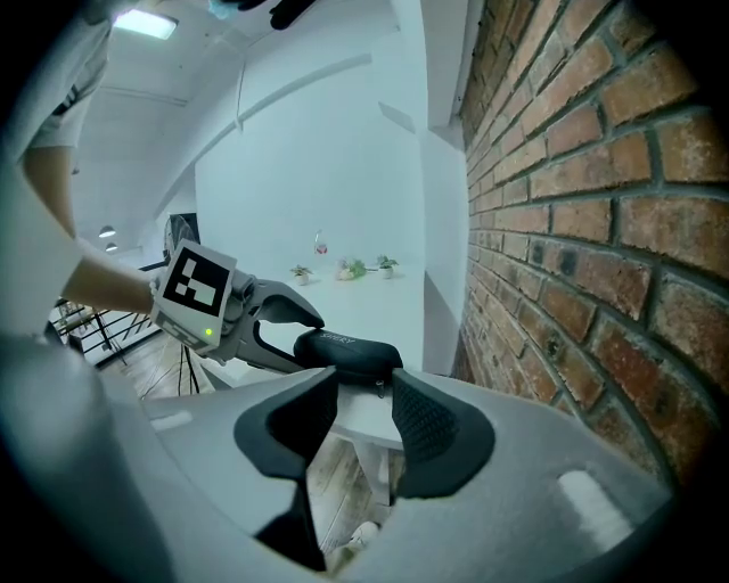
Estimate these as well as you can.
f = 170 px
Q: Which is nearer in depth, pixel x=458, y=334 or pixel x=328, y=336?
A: pixel x=328, y=336
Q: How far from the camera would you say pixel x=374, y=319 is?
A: 36.8 centimeters
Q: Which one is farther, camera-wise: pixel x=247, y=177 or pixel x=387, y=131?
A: pixel x=247, y=177
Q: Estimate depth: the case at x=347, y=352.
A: 18.4 centimeters
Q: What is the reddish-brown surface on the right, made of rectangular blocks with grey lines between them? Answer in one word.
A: Wall
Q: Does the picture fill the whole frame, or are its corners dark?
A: The corners are dark, as the wide-angle lens gives the picture a rounded edge.
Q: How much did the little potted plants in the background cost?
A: I can't tell what the plants cost from a photo.
